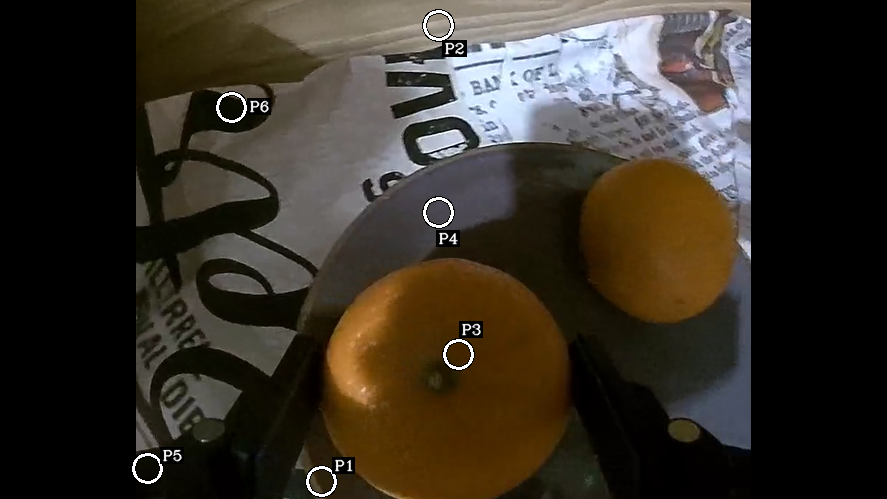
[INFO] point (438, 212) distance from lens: 18 centimetres.
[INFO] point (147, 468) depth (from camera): 6 centimetres.
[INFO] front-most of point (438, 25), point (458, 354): Point (458, 354).
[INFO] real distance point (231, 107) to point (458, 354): 12 centimetres.
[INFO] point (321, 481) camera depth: 12 centimetres.
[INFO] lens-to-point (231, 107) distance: 14 centimetres.
